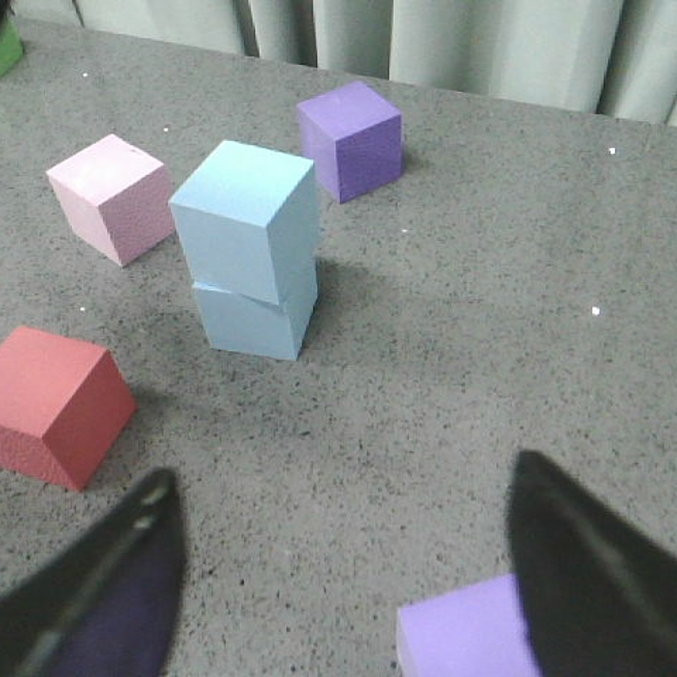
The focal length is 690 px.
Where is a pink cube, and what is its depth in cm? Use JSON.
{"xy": [113, 189], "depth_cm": 48.1}
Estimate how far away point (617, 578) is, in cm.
7.7
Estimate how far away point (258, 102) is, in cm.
65.4
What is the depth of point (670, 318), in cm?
45.9
